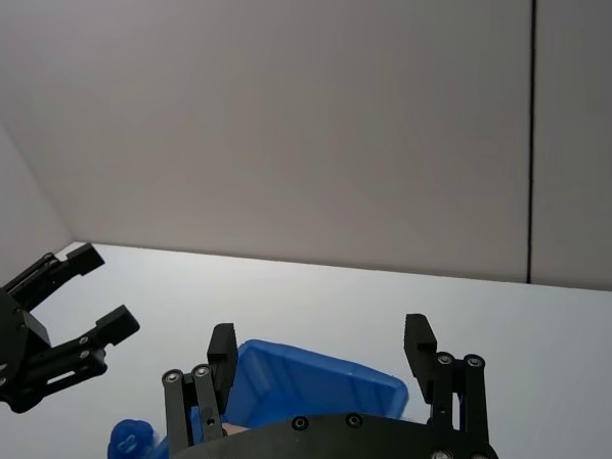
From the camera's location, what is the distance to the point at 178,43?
0.53 m

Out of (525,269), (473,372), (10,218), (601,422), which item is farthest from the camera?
(10,218)

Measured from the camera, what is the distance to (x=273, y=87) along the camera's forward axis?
1.651 feet

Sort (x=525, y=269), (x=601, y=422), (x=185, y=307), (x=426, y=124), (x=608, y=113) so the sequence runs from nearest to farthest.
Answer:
(x=601, y=422) < (x=608, y=113) < (x=426, y=124) < (x=525, y=269) < (x=185, y=307)

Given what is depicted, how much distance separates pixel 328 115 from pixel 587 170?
0.920ft

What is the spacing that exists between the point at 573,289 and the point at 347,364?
11.16 inches

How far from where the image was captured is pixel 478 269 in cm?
50.8

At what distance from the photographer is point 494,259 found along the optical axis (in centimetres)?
49.0

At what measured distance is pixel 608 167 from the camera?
37.9 centimetres

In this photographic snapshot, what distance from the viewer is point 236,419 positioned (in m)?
0.40

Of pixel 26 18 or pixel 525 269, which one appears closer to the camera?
pixel 525 269

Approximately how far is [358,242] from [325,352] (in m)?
0.17

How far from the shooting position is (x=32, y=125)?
793 mm

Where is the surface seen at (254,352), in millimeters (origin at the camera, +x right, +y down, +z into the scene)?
(-53, 126, 413)

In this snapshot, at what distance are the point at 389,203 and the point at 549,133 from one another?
19.4 centimetres

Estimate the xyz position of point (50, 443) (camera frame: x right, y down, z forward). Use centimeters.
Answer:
(-29.7, 24.9, 46.5)

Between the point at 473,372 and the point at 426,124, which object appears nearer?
the point at 473,372

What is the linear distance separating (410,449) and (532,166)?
39.3 cm

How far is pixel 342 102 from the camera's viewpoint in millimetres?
472

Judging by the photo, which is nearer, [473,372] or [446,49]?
[473,372]

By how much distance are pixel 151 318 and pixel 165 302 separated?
1.40 inches

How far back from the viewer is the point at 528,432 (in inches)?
13.37

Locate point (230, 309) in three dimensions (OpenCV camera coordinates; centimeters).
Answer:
(-11.0, 11.7, 59.1)
